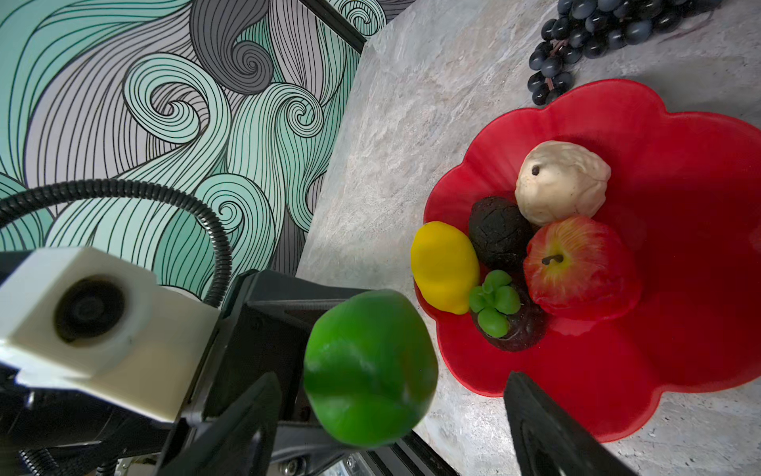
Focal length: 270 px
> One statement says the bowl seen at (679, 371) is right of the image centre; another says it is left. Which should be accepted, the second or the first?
the first
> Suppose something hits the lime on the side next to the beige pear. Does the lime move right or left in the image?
left
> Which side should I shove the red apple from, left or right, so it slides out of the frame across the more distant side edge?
right
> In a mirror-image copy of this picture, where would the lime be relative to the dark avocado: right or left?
right
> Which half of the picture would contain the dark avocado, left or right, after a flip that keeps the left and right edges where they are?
right
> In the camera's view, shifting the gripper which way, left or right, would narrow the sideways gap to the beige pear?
right
